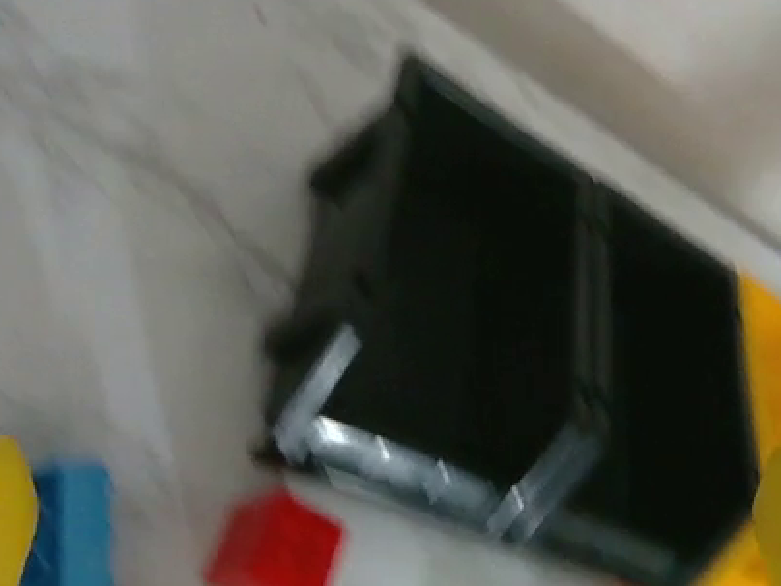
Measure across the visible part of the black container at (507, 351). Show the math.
Physical span ~ 17.6 cm
Edge pixels: (465, 525), (589, 179)
Span in the image = sqrt((589 - 465)**2 + (525 - 179)**2) = 368 px
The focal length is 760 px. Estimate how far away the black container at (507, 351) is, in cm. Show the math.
Distance = focal length * physical span / span in the image = 760 * 17.6 / 368 = 36.3 cm
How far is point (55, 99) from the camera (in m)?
0.32
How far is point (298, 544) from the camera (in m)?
0.26
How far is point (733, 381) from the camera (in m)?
0.40
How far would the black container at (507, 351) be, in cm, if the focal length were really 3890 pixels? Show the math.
Distance = focal length * physical span / span in the image = 3890 * 17.6 / 368 = 186.0 cm
